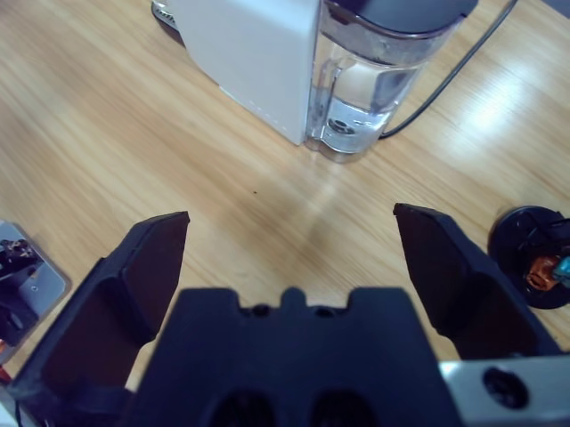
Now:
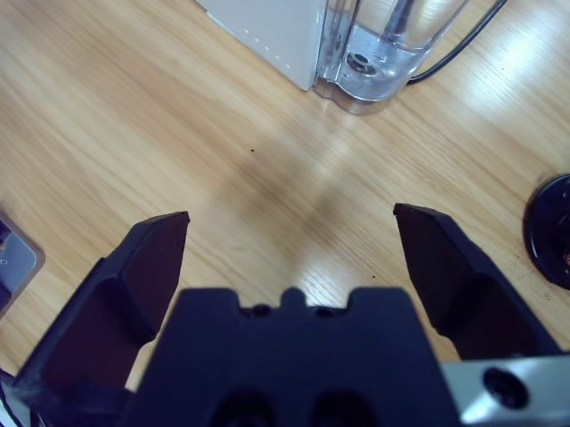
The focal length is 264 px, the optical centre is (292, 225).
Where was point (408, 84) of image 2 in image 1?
[380, 138]
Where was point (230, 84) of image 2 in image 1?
[237, 141]
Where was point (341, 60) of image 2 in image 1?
[324, 123]
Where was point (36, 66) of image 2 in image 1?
[76, 125]
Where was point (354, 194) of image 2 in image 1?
[341, 227]
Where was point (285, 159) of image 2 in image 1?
[282, 199]
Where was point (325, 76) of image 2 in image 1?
[313, 135]
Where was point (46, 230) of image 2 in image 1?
[75, 261]
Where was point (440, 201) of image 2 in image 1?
hidden
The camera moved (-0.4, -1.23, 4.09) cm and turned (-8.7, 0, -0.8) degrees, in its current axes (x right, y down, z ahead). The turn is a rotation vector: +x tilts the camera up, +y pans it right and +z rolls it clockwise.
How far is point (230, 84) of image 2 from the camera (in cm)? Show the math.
Same point in image 1: (237, 141)
Lens distortion: small
Corrected for the turn = (237, 141) rotated by (8.7, 0, 0.8) degrees = (235, 93)
Parallax in y = 93 − 84 = 9 px, too small to triangulate
Estimated depth ≈ 24.9 cm
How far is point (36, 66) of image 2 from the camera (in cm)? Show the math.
Same point in image 1: (76, 125)
Lens distortion: too large to triangulate
Estimated depth ≈ 24.7 cm
